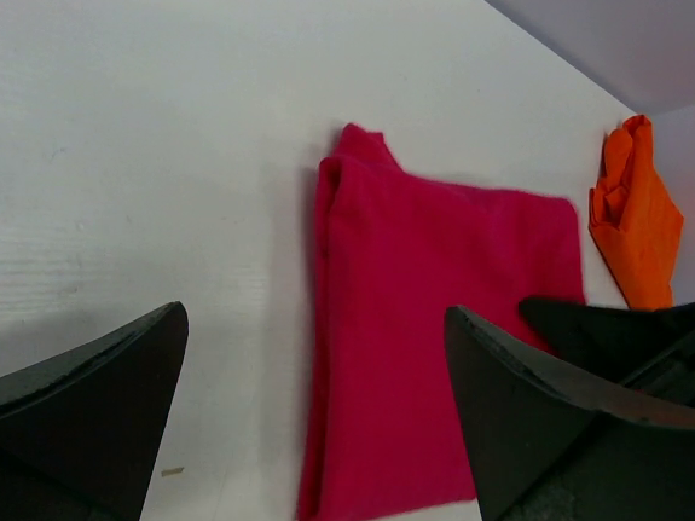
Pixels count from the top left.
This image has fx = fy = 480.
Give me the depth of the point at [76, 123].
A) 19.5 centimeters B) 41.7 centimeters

A

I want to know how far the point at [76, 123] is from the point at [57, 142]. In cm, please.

1.2 centimeters

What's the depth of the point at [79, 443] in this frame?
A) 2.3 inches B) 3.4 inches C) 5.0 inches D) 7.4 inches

B

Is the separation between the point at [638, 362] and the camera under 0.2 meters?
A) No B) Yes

A

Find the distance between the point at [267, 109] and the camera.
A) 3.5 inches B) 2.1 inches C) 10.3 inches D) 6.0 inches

C

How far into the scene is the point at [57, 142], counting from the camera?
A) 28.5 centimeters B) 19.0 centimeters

B

